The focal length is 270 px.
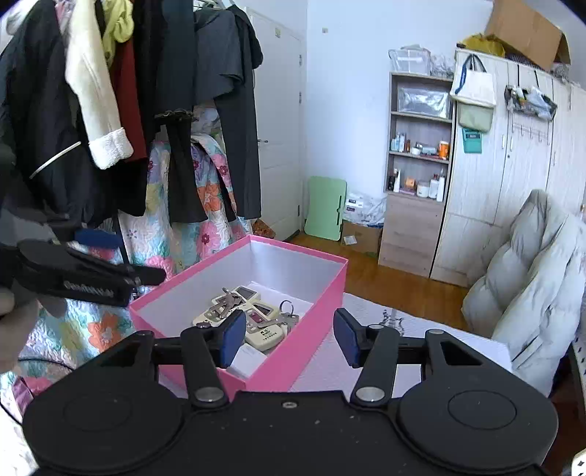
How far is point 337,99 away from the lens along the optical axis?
2099mm

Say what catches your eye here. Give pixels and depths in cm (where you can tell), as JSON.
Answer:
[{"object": "remotes", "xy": [256, 318], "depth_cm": 42.6}, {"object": "white cloth-covered bench", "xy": [370, 315], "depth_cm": 48.9}, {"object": "ring", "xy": [288, 311]}]

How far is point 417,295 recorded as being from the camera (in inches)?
71.08

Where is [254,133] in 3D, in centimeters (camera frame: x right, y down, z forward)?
(-13.7, -50.1, 102.6)

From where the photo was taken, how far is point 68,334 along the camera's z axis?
725 millimetres

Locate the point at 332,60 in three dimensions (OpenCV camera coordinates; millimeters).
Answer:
(389, -1733, 1942)

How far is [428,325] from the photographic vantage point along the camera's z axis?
1.489ft

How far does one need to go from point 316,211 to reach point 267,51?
1586mm

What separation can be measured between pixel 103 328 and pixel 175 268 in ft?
1.255

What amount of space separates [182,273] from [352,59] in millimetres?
2353

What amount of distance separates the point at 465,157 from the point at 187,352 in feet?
6.694

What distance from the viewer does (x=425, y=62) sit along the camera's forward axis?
1.402m

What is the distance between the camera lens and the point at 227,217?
4.271 ft

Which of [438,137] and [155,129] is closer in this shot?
[155,129]

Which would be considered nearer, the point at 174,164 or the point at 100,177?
the point at 100,177

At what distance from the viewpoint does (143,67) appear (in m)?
0.578

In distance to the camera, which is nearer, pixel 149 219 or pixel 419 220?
pixel 149 219

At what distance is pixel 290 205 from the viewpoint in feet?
8.279
